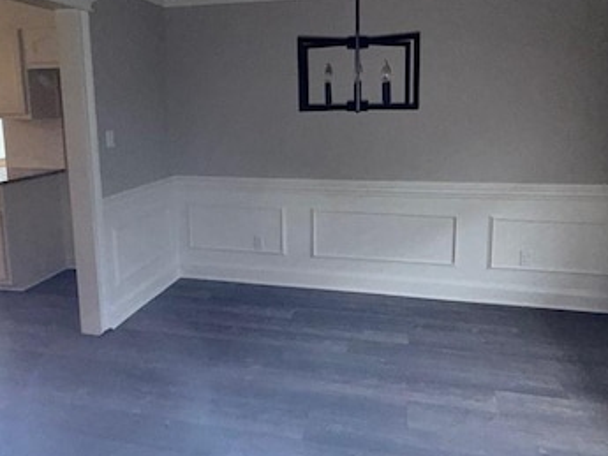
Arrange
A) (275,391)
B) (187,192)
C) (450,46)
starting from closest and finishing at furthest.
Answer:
(275,391), (450,46), (187,192)

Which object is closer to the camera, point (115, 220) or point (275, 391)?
point (275, 391)

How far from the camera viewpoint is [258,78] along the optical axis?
11.6 ft

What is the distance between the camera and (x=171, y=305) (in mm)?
3650

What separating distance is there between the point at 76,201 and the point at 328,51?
1985 millimetres

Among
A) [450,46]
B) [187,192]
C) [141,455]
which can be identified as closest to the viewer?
[141,455]

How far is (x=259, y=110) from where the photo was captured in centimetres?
362

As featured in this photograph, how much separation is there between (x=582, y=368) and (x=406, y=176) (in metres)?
1.58

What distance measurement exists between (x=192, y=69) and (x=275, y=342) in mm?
2145

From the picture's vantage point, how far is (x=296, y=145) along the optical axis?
3648mm

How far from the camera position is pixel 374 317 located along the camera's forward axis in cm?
341

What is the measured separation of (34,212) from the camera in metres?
4.01

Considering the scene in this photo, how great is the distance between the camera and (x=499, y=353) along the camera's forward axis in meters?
2.95

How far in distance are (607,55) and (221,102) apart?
108 inches

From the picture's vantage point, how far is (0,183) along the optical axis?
3.64 m

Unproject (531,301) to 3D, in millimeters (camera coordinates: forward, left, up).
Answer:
(3510, -1625, -501)

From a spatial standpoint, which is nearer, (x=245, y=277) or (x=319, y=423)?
(x=319, y=423)

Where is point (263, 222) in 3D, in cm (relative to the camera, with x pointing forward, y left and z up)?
(389, 33, 7)

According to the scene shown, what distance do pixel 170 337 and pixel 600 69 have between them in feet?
10.8

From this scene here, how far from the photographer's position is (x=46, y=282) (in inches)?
162

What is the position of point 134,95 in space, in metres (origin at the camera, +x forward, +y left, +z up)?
(3.34, 1.22, 0.96)

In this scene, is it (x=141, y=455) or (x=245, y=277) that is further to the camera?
(x=245, y=277)

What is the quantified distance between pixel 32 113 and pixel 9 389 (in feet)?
7.43
